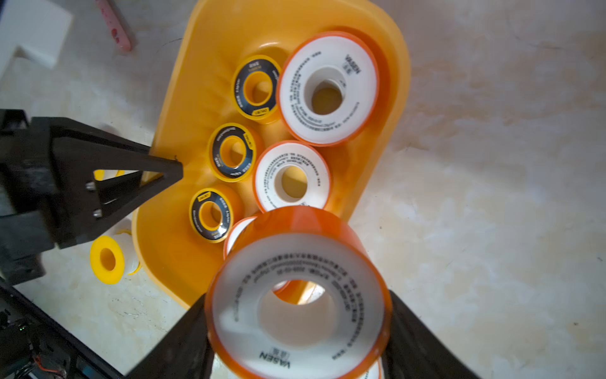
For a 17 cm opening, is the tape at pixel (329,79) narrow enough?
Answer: Yes.
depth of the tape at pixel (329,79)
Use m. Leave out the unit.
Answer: 0.164
